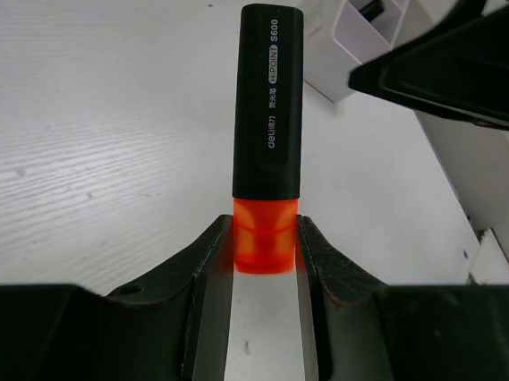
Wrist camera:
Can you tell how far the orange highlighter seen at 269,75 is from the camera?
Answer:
13.1 centimetres.
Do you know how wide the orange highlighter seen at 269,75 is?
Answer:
2.6 centimetres.
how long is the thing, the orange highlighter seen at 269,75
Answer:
10.1 centimetres.
